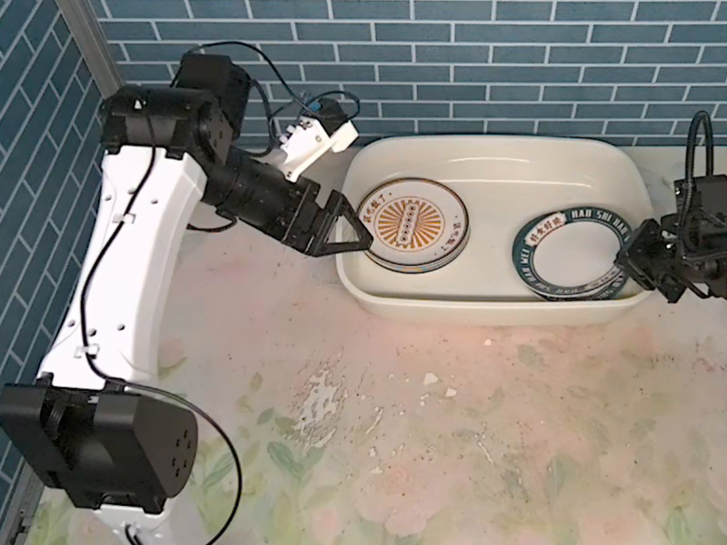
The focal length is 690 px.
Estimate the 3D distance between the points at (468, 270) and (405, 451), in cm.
29.6
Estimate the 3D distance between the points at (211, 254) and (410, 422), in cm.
43.2
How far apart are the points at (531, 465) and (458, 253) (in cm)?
32.6
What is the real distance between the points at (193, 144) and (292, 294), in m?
0.57
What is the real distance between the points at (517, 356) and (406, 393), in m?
0.17
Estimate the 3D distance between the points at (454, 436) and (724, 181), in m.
0.47
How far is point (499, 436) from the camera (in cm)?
90.6
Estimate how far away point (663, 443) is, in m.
0.90
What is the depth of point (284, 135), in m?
0.66
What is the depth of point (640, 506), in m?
0.85
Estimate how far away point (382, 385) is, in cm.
95.0
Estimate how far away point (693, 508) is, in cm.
84.9
